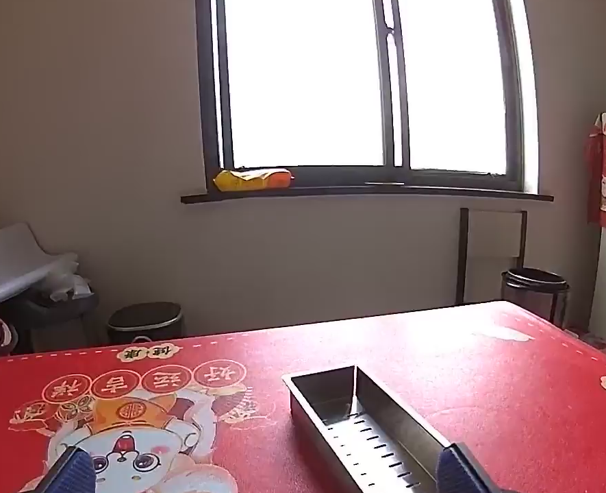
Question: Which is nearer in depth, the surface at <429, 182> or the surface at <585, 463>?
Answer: surface at <585, 463>

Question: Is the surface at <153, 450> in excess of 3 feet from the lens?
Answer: No.

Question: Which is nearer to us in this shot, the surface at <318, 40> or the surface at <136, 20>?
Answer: surface at <136, 20>

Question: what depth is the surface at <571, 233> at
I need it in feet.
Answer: 6

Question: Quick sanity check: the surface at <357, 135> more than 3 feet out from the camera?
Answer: Yes.

